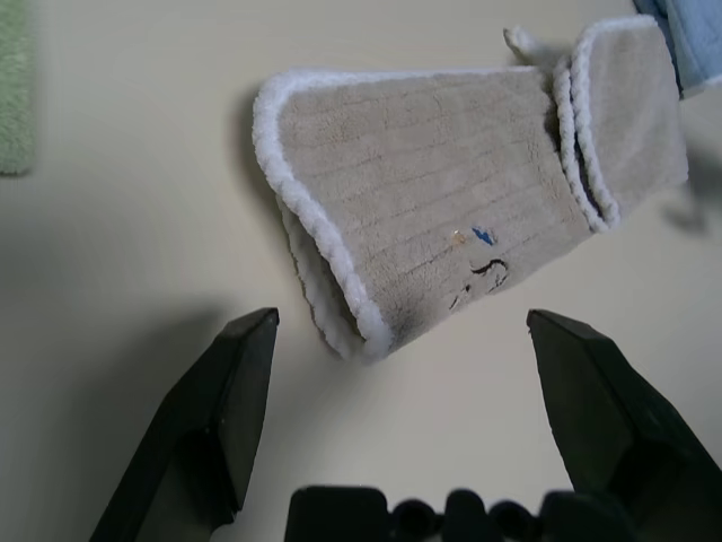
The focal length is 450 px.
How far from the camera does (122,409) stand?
12.1 centimetres

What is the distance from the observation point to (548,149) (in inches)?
10.06

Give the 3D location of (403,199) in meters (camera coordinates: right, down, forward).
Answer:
(0.018, -0.032, 0.186)

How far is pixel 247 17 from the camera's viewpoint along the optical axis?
17.3cm

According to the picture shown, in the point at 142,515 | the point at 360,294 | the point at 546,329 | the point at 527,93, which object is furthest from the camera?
the point at 527,93

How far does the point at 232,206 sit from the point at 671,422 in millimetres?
132

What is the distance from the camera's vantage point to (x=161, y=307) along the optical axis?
0.132 m

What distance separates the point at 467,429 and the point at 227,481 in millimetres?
128

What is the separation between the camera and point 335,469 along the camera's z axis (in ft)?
0.493

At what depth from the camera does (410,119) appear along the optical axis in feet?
0.663

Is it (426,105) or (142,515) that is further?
(426,105)

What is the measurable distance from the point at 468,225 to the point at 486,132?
59 millimetres

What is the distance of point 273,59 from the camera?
174 millimetres

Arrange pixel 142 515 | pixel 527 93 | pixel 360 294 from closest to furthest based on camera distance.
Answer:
pixel 142 515 → pixel 360 294 → pixel 527 93

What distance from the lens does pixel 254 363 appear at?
10.3 centimetres

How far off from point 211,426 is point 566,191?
24.4cm

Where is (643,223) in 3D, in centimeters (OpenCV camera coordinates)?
(20.6, -3.8, 32.1)

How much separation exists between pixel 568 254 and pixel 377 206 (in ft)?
0.460

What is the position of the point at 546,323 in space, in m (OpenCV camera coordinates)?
(0.046, 0.012, 0.109)

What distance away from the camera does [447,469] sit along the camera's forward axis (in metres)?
0.176

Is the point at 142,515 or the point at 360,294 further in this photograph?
the point at 360,294

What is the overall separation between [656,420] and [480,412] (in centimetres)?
12.4

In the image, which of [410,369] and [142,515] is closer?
[142,515]
